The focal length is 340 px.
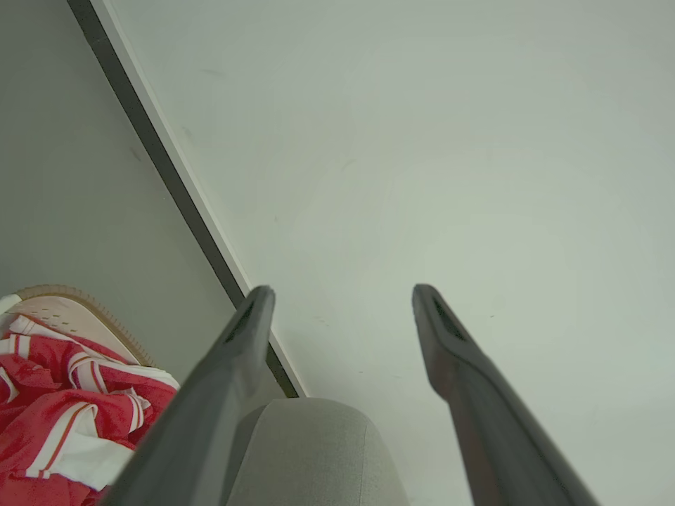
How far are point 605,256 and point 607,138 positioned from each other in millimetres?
240

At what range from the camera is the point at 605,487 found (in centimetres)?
108.0

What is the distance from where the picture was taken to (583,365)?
0.821 metres

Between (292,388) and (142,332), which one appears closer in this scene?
(142,332)

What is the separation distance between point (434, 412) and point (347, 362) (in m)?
0.318

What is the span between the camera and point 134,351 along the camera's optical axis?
405mm

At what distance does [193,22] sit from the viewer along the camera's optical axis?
0.557m

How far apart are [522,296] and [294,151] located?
22.44 inches

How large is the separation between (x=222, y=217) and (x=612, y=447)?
1281 millimetres

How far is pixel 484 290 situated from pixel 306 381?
56.8 centimetres

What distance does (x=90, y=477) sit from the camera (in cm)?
29.1

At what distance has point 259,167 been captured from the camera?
0.672 meters

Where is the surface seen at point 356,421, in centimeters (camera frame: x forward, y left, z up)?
(67.4, -3.9, -33.9)

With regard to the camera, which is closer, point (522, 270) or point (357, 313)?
point (522, 270)

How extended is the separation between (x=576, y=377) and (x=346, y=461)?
2.126ft

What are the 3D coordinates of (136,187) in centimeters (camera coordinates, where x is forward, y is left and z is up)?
(64.3, 37.9, 12.4)

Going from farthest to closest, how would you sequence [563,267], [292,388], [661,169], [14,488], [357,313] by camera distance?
[292,388] > [357,313] > [563,267] > [661,169] > [14,488]

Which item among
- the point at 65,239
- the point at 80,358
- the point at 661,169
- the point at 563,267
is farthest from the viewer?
the point at 563,267

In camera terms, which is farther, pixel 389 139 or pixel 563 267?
pixel 563 267

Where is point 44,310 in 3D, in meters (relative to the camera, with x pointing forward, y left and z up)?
(0.360, 0.320, -0.063)

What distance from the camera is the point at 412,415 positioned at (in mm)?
1010

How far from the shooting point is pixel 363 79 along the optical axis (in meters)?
0.569

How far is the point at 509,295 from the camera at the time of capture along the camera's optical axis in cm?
74.5
